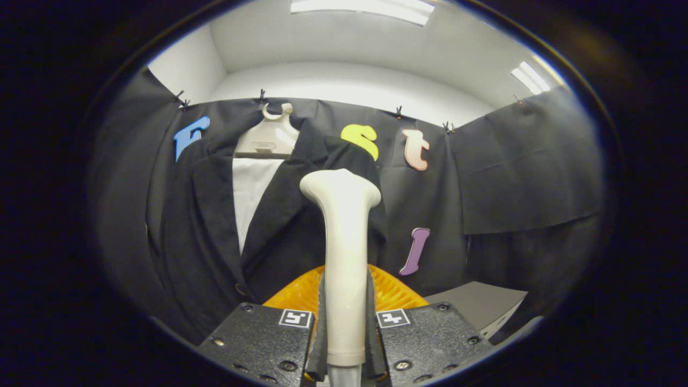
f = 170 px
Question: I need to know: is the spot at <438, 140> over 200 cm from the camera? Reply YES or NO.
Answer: NO

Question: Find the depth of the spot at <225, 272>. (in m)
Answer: 0.157

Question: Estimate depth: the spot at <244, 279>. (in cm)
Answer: 15.9

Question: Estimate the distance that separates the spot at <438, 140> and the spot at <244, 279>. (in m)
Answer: 1.173

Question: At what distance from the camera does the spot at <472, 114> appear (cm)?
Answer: 108.3

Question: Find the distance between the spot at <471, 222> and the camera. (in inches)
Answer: 30.5

